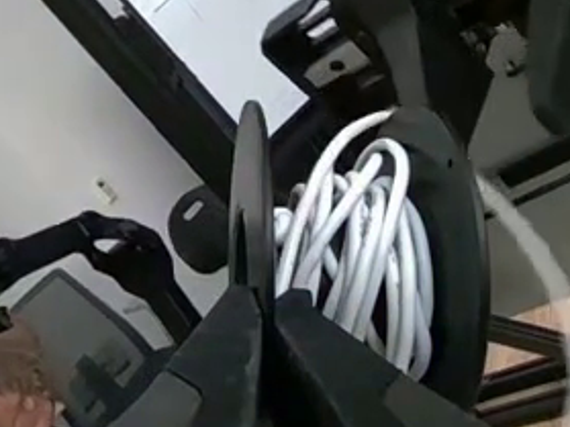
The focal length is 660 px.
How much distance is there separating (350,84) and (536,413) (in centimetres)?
57.5

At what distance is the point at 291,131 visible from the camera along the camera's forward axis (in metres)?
2.902

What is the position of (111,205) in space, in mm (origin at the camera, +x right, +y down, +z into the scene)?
(-815, -38, 3003)

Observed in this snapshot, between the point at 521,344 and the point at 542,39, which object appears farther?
the point at 521,344

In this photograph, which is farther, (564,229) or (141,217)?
(141,217)

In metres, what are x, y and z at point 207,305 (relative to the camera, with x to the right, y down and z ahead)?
(-0.377, 0.434, 3.112)

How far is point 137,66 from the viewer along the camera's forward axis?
0.658 m

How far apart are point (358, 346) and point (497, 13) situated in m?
0.189

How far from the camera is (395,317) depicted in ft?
0.411

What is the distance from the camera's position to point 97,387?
2.746 meters

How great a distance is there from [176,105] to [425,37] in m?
0.488

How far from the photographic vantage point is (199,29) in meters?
2.743

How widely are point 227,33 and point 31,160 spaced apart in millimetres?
1037

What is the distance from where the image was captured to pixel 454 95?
0.697 feet

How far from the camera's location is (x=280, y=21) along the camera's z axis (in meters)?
0.263

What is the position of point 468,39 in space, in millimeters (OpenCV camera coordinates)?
(63, -61, 239)

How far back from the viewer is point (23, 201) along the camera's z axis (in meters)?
2.937

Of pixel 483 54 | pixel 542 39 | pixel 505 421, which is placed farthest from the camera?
pixel 505 421

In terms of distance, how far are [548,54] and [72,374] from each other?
9.400 feet

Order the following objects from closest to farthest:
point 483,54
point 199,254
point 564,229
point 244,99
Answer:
1. point 483,54
2. point 199,254
3. point 564,229
4. point 244,99

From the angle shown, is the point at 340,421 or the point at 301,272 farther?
the point at 301,272

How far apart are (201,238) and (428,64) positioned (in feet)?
6.868

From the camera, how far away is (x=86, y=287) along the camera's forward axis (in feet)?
9.215
